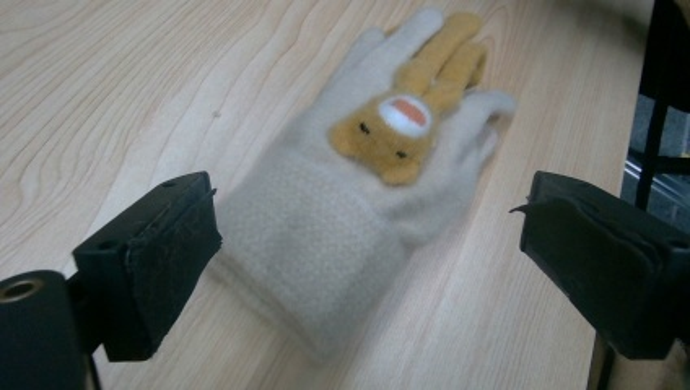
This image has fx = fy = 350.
Which is the more distant of the point at column 21, row 57 and the cream fleece glove at column 342, row 212?
A. the point at column 21, row 57
B. the cream fleece glove at column 342, row 212
-> A
Need depth of the point at column 549, row 320 from the camera.
A. 0.18 m
B. 0.26 m
C. 0.57 m
D. 0.39 m
-> A
Can you tell me which is farther away, the point at column 178, row 195 or the point at column 83, row 195?
A. the point at column 83, row 195
B. the point at column 178, row 195
-> A
What's the range from the camera to the point at column 477, row 70?
A. 0.06 m
B. 0.20 m
C. 0.37 m
D. 0.11 m
-> B
the depth at the point at column 104, row 173?
A. 0.17 m
B. 0.05 m
C. 0.09 m
D. 0.02 m
-> A
How far is the point at column 441, row 342 from where the picture was taken?
A. 0.34 m
B. 0.17 m
-> B
What is the true 3D distance from the point at column 441, row 342 to the cream fleece glove at column 342, row 212?
A. 0.08 m
B. 0.02 m
C. 0.04 m
-> A
